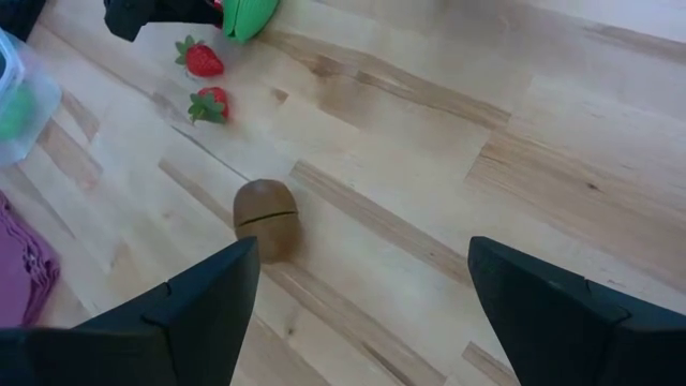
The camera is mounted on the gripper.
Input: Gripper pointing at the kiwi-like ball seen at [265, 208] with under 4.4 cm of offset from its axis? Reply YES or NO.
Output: NO
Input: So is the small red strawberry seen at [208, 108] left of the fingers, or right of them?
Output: Left
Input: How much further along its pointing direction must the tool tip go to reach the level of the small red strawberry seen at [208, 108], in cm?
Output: ~23.0 cm
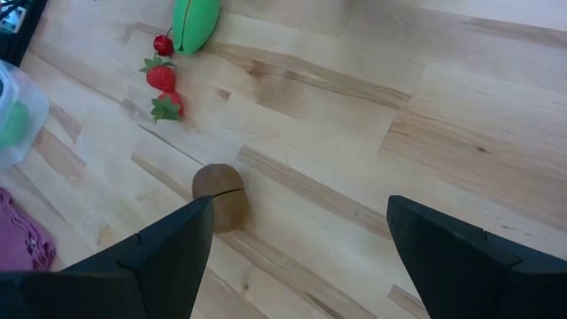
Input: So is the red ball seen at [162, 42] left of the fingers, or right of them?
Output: Left
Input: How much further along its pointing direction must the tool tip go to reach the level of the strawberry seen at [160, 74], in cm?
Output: ~26.0 cm
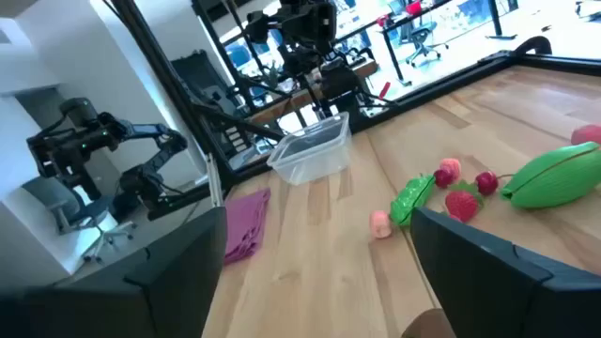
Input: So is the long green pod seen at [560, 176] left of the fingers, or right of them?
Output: Right
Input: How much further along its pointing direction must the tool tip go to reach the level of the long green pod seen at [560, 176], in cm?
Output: ~15.9 cm
